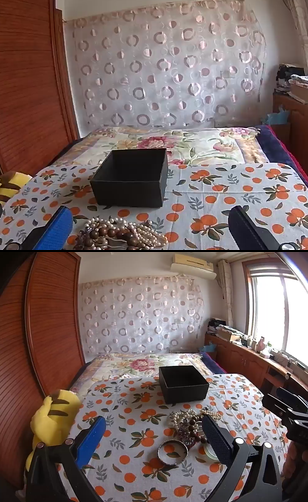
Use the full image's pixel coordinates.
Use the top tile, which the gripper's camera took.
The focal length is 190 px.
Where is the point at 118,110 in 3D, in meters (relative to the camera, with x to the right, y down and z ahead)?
(-0.436, -0.181, 2.312)

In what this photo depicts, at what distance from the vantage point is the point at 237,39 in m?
1.846

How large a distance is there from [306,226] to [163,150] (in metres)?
0.321

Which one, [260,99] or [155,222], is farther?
[260,99]

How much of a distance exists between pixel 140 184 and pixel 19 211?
0.946 ft

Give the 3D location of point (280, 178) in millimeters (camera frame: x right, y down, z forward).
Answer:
(275, 103, 333)

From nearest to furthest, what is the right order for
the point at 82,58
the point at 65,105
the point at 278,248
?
the point at 278,248, the point at 65,105, the point at 82,58

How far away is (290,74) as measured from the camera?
63.81 inches

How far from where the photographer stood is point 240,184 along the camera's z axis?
33.8cm

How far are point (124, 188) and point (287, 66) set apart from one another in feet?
7.122

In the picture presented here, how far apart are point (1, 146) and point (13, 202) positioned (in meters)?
0.626

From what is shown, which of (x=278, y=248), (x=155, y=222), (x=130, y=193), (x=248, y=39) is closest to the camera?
(x=278, y=248)

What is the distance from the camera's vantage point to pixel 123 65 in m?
2.147

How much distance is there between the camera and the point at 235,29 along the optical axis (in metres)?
1.816

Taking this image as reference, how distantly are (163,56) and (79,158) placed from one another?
4.877 feet

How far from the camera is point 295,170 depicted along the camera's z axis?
0.762 m

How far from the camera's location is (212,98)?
2102mm

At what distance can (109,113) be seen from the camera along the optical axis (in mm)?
2336

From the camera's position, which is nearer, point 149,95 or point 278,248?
point 278,248

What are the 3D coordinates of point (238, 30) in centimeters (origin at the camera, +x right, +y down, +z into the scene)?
(93.8, -109.6, 181.4)

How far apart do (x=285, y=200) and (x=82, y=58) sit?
2432 mm

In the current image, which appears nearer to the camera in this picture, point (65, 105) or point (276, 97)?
point (65, 105)

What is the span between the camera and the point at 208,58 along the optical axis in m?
1.978
